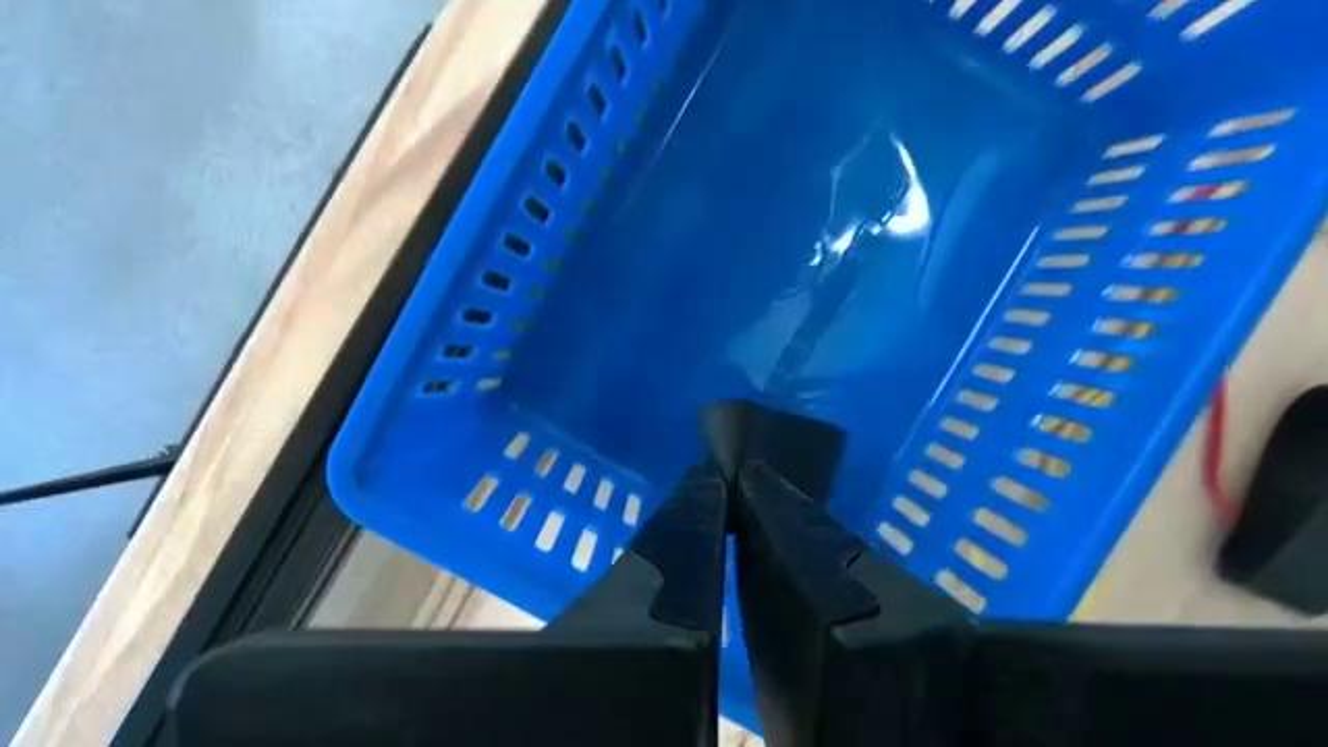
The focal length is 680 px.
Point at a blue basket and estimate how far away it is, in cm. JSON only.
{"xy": [920, 218], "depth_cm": 15.2}
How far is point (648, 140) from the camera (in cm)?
14.5
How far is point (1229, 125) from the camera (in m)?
0.12
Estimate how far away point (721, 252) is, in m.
0.15
